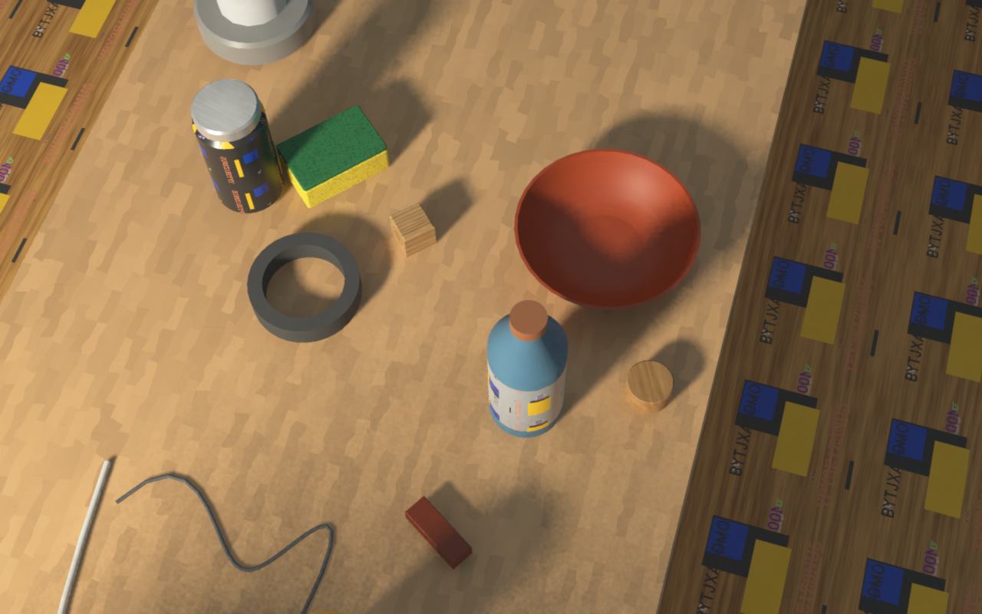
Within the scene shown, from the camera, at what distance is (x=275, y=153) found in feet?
4.105

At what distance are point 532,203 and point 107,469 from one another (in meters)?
0.452

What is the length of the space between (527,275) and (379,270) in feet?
0.458

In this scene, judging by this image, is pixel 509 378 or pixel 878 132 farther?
pixel 878 132

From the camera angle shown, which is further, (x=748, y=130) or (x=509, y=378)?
(x=748, y=130)

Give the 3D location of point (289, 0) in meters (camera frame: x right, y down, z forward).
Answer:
(-0.205, -0.313, 1.361)

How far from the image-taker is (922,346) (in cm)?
188.5

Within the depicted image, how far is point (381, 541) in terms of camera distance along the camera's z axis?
1137 mm

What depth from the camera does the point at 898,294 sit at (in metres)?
1.923

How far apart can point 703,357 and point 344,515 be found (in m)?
0.351

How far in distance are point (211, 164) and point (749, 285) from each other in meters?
0.958

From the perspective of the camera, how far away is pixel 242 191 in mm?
1245

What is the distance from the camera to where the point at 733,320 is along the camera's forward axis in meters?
1.907

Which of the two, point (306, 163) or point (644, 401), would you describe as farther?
point (306, 163)

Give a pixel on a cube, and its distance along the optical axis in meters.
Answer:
(413,229), 1.240 meters

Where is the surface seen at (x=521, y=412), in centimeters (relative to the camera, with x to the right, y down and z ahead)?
(2.6, 8.9, 112.8)

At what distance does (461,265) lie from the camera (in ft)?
4.129

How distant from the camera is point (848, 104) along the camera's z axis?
207.4cm
